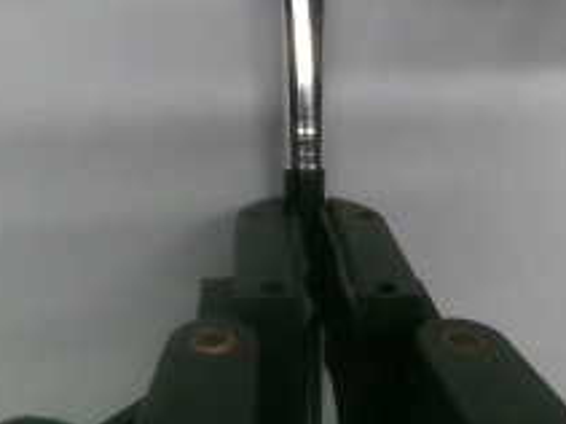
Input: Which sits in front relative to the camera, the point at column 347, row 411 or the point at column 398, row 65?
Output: The point at column 347, row 411.
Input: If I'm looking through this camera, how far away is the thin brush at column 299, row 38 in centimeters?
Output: 10.6 cm.
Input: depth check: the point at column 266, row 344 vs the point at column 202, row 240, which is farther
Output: The point at column 202, row 240.
